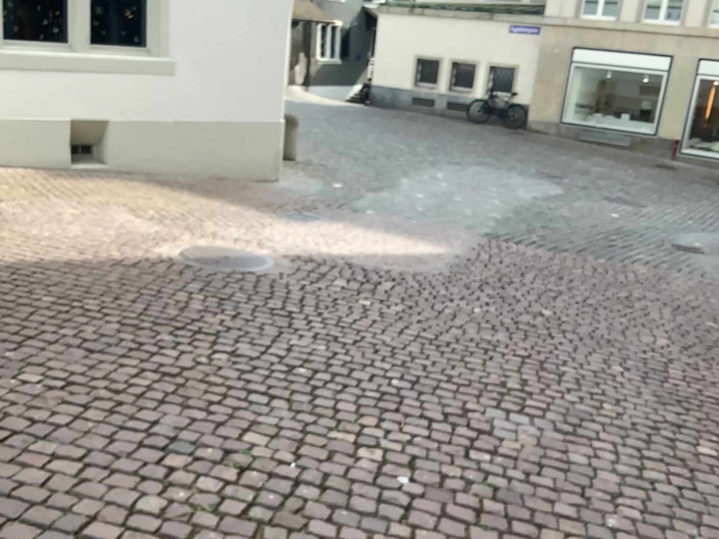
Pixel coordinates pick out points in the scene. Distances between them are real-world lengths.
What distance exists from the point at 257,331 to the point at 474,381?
125 cm

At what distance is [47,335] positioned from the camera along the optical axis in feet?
13.3

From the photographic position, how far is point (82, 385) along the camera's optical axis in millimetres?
3481

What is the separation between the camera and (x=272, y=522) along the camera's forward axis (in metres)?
2.61

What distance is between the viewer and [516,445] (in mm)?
3563

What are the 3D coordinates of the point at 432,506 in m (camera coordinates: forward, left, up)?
(2.89, -0.26, -0.85)

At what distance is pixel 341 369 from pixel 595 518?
5.14ft

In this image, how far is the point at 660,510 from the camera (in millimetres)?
3166

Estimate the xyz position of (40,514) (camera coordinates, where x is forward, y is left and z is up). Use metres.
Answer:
(2.42, 0.97, -0.75)

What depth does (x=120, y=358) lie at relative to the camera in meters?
3.88

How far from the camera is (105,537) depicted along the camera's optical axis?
2361 mm

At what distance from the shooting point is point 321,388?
3.88m

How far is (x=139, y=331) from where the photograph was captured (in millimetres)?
4318

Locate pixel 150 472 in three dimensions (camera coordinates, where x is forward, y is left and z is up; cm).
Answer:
(279, 73, -71)
